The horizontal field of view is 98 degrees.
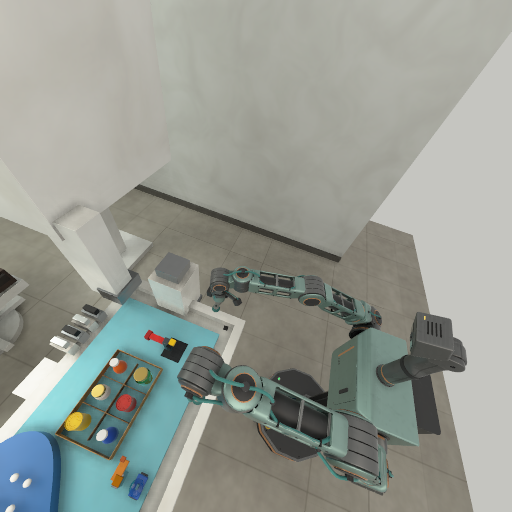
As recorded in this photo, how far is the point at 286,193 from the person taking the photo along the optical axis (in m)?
2.526

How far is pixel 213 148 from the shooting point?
242.0cm

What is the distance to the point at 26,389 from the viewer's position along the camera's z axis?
993 mm

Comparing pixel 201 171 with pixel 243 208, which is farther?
pixel 243 208

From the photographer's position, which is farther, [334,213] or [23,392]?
[334,213]

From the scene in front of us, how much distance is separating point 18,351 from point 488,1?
13.031ft

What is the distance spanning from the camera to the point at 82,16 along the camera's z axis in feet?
2.063

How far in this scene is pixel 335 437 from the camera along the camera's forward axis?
40.3 cm

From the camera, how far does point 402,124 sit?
5.756 feet

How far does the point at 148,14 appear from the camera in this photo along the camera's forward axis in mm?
819

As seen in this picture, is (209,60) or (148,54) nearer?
(148,54)

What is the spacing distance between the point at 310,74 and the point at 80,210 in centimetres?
188.7

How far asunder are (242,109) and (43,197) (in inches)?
73.96

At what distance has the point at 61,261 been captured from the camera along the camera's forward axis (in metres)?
2.326

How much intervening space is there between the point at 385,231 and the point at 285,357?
276.8 centimetres

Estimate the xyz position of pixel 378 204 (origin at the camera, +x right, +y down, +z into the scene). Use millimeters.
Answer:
(1273, -535, 2275)

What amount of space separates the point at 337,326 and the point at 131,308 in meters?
2.025

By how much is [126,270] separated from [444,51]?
236.3cm

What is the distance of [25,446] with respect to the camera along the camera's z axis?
2.631ft

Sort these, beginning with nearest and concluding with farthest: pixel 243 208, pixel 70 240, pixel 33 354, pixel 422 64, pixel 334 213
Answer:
pixel 70 240, pixel 422 64, pixel 33 354, pixel 334 213, pixel 243 208

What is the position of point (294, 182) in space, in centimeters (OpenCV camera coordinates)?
(42.2, -80.5, 239.9)

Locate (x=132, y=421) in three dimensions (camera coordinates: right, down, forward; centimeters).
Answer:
(-51.8, 69.4, 91.9)

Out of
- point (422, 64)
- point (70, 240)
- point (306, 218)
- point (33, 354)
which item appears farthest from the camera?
point (306, 218)
